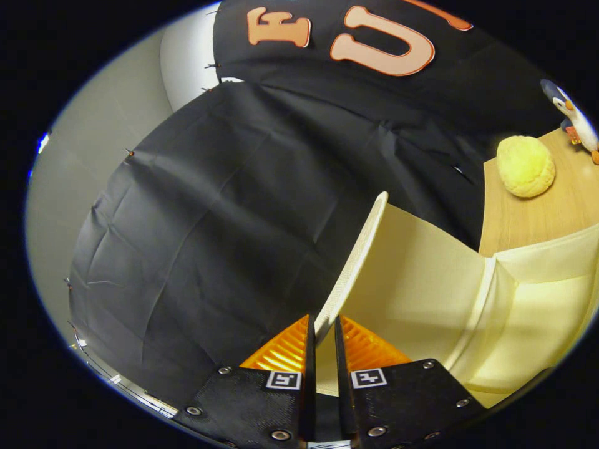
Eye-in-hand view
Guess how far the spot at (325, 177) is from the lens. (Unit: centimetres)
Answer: 72.7 centimeters
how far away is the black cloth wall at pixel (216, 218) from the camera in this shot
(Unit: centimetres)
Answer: 66.5 centimeters
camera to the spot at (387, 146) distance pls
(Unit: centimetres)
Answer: 70.3 centimeters
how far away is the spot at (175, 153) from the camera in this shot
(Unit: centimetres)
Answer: 70.6 centimeters
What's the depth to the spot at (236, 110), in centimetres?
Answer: 77.6 centimeters
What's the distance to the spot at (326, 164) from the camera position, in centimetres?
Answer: 73.5 centimeters
